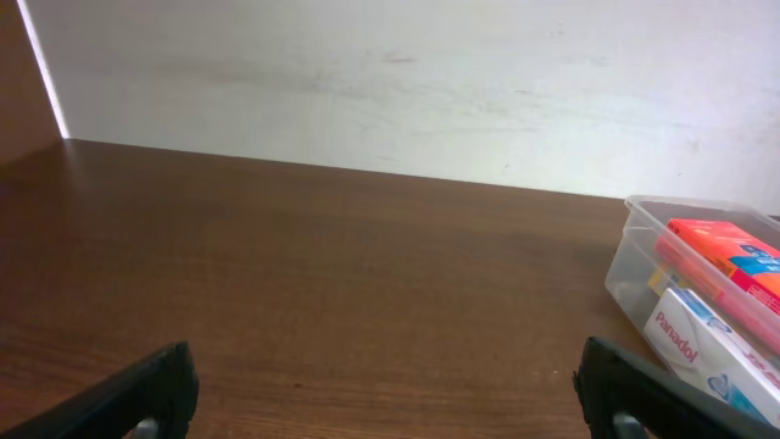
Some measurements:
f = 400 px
Q1. How far is the white box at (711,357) beyond where the jaws currently end, along the gripper axis, in cm? Answer in a sentence.
A1. The forward offset of the white box from the gripper's fingertips along the tool axis is 14.7 cm.

Q2. left or right of the jaws: the white box
Answer in a sentence.
A2. In the photo, the white box is found to the right of the gripper.

